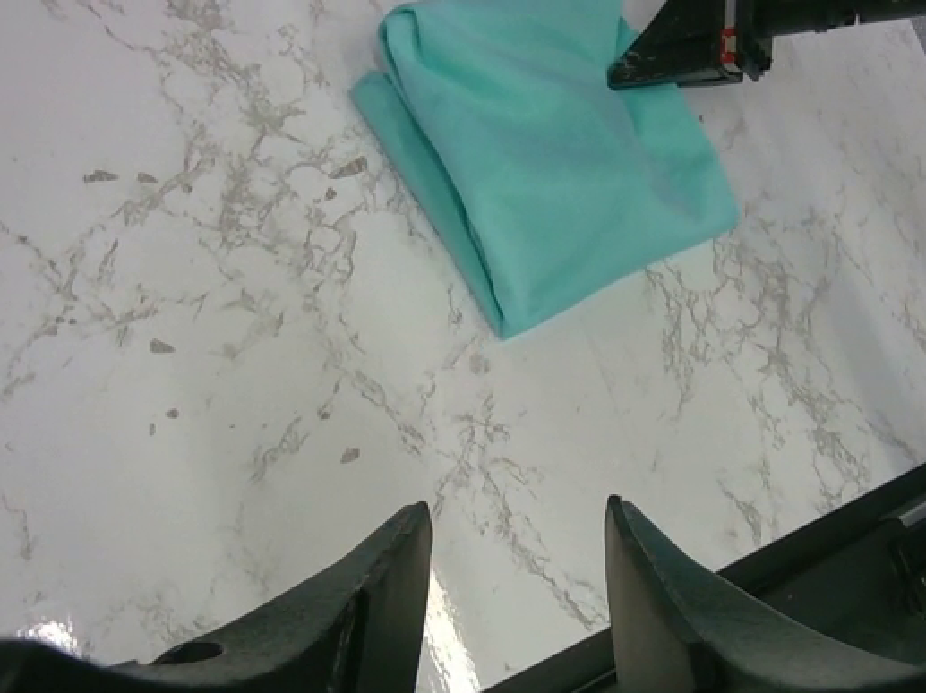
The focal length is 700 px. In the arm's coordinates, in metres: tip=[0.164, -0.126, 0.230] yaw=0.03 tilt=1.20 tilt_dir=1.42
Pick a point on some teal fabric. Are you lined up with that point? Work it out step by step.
Teal fabric: pixel (557, 183)
Going straight down, the gripper lands at: (336, 589)
Error right in the picture ≈ 0.108 m
Error up in the picture ≈ 0.238 m
Picture right, in the arm's axes = (cos(yaw), sin(yaw)) = (cos(0.03), sin(0.03)) = (1.000, 0.030)
Picture up, in the arm's axes = (-sin(yaw), cos(yaw)) = (-0.030, 1.000)
Move = error right * picture right + error up * picture up = 0.108 * (1.000, 0.030) + 0.238 * (-0.030, 1.000) = (0.101, 0.241) m
Goal = tip + move = (0.164, -0.126) + (0.101, 0.241) = (0.265, 0.115) m
Distance to move = sqrt(0.101^2 + 0.241^2) = 0.261 m
Lined up (within 0.02 m)? 0.261 >= 0.02, so no
